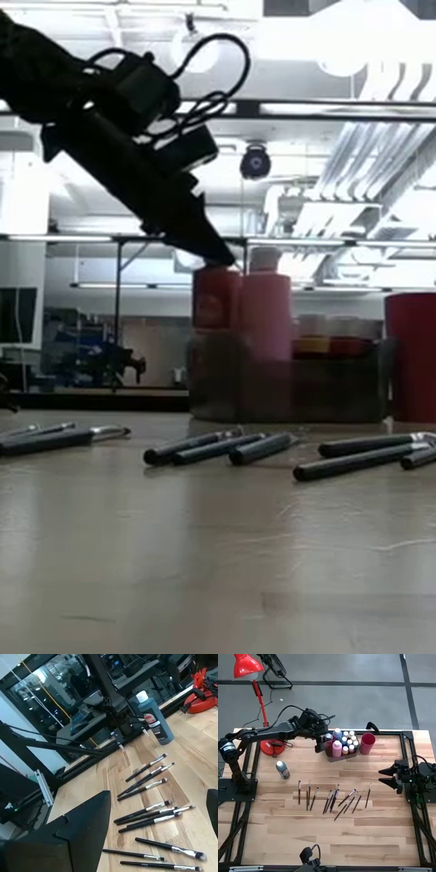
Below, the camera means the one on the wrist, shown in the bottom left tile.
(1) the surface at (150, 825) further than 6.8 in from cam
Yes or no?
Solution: Yes
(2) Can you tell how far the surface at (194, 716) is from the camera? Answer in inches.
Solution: Roughly 23.5 in
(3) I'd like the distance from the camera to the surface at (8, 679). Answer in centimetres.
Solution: Roughly 350.0 cm
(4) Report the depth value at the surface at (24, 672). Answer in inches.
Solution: Roughly 138.6 in
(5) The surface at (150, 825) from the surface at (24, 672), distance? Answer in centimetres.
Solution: Roughly 382.7 cm
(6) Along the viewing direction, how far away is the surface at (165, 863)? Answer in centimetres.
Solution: Roughly 28.3 cm
